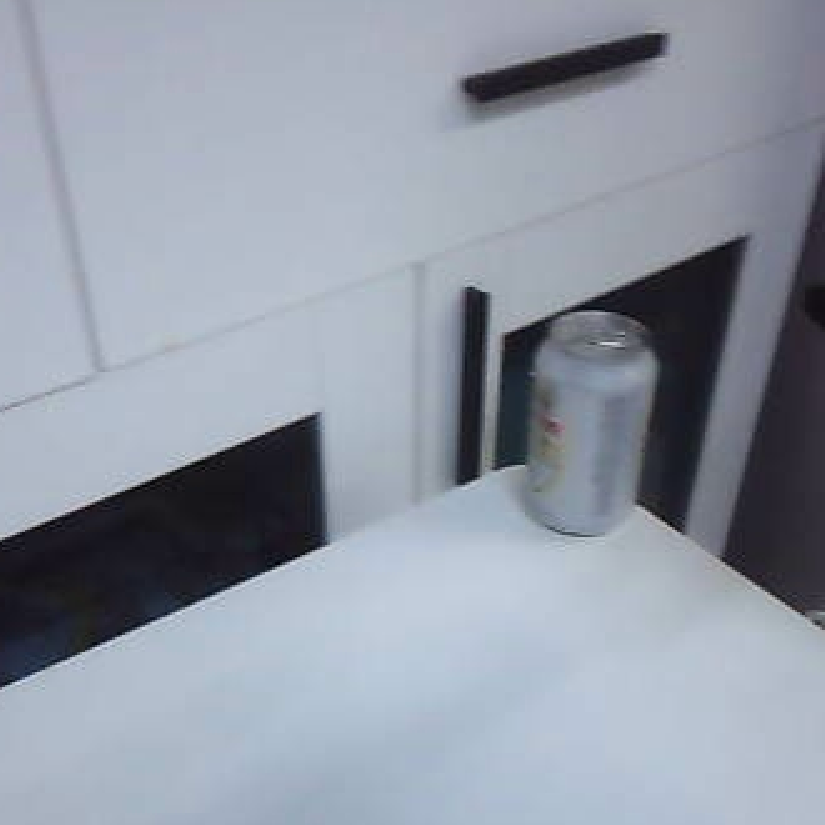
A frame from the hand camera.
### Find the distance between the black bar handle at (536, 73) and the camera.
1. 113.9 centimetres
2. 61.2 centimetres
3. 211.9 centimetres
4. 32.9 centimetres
2

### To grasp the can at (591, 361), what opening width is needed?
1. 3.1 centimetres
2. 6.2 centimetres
2

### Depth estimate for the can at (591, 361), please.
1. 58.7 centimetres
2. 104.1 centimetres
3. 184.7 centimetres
1

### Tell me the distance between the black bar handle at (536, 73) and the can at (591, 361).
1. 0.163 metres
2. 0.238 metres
1

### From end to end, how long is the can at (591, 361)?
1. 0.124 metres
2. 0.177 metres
1

